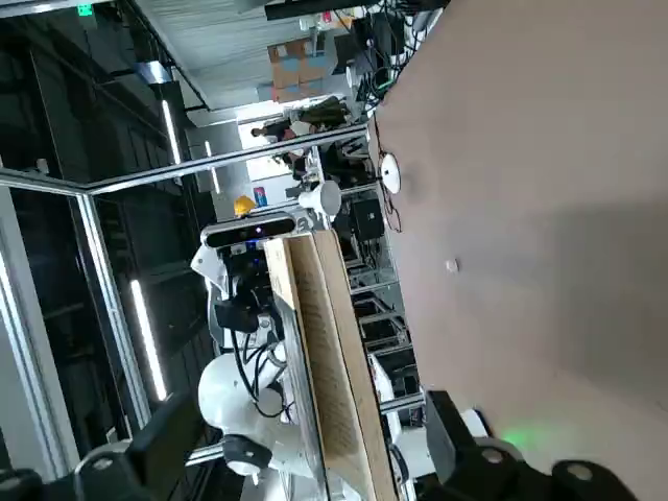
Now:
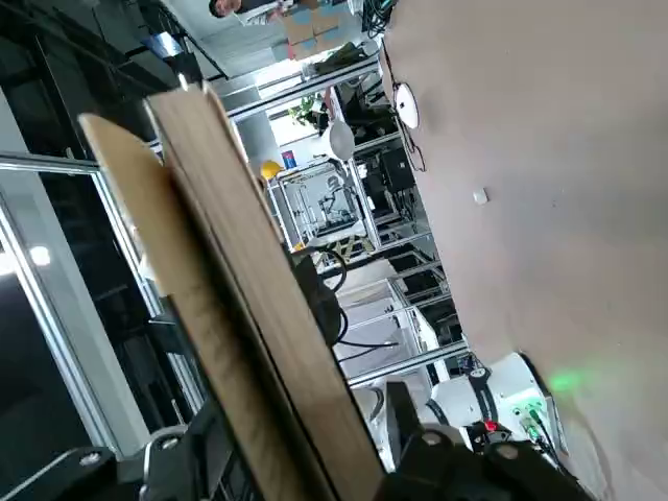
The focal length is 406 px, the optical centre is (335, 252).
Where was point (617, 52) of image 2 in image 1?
[571, 181]
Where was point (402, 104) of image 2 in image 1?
[386, 172]
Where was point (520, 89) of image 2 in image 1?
[495, 186]
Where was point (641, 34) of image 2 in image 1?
[587, 175]
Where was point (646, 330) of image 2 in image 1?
[584, 398]
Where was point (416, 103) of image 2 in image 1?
[400, 172]
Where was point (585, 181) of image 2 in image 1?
[542, 270]
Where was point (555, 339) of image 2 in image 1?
[509, 399]
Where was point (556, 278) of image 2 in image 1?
[513, 345]
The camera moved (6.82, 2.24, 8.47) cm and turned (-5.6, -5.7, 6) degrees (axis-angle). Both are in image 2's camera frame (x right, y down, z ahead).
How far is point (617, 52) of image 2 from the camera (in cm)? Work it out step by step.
Match in image 1: (571, 181)
Lens distortion: small
With the camera's turn undone = (571, 181) rotated by (5.6, 5.7, -6) degrees = (624, 104)
Shift in y = 104 − 52 = 52 px
Pixels from centre = 104 − 252 = -148 px
Depth = (focal length × move down − pixels from centre × move ahead) ÷ shift = (406 × 2.24 − (-148) × 8.47) ÷ 52 = (909.44 − (-1253.56)) ÷ 52 = 2163 ÷ 52 = 41.6 cm
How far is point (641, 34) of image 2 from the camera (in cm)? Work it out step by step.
Match in image 1: (587, 175)
Lens distortion: small
With the camera's turn undone = (587, 175) rotated by (5.6, 5.7, -6) degrees = (642, 95)
Shift in y = 95 − 34 = 61 px
Pixels from centre = 95 − 252 = -157 px
Depth = (focal length × move down − pixels from centre × move ahead) ÷ shift = (406 × 2.24 − (-157) × 8.47) ÷ 61 = (909.44 − (-1329.79)) ÷ 61 = 2239.23 ÷ 61 = 36.7 cm
